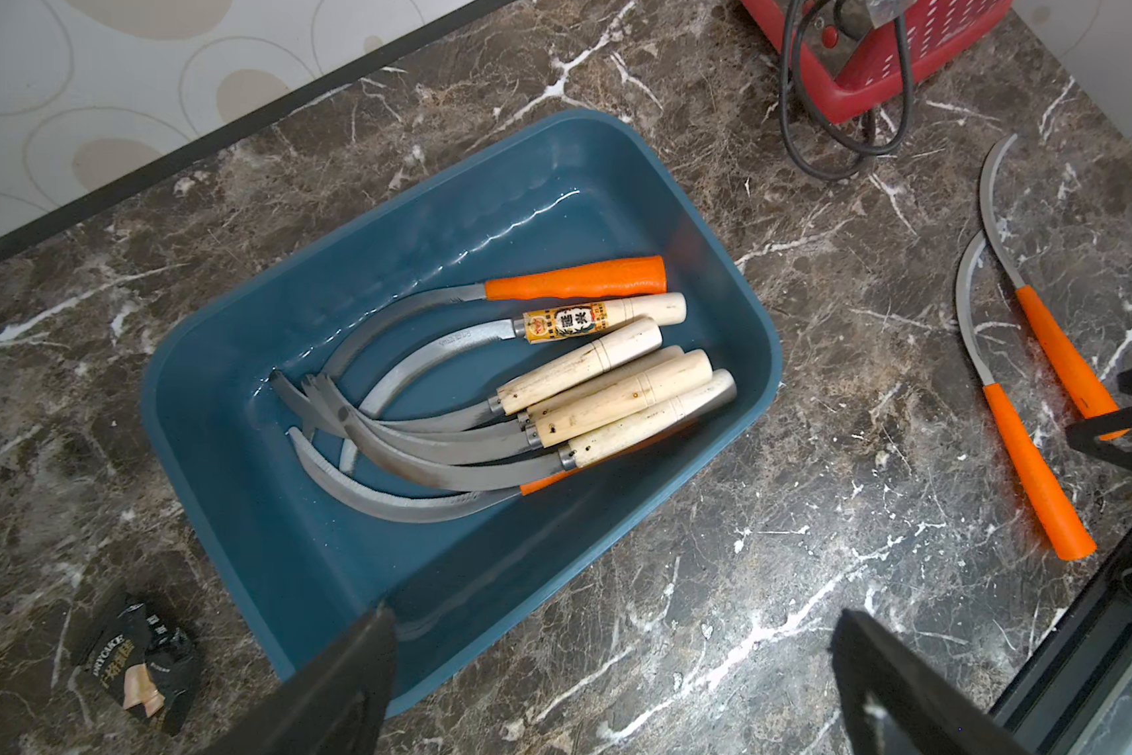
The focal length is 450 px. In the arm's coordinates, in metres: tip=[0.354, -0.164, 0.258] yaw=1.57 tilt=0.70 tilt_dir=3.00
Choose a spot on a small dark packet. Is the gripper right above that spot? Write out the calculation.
Small dark packet: pixel (138, 654)
Spot straight below the gripper: (582, 539)
Error right in the image ≈ -0.267 m
Error up in the image ≈ -0.061 m
Image right, in the arm's axes = (cos(yaw), sin(yaw)) = (cos(1.57), sin(1.57)) = (0.001, 1.000)
Image up, in the arm's axes = (-sin(yaw), cos(yaw)) = (-1.000, 0.001)
Move = error right * image right + error up * image up = -0.267 * (0.001, 1.000) + (-0.061) * (-1.000, 0.001) = (0.061, -0.267) m
Goal = tip + move = (0.354, -0.164) + (0.061, -0.267) = (0.415, -0.431) m
Distance to move = sqrt(0.061^2 + (-0.267)^2) = 0.274 m
Lined up (within 0.02 m)? 0.274 >= 0.02, so no
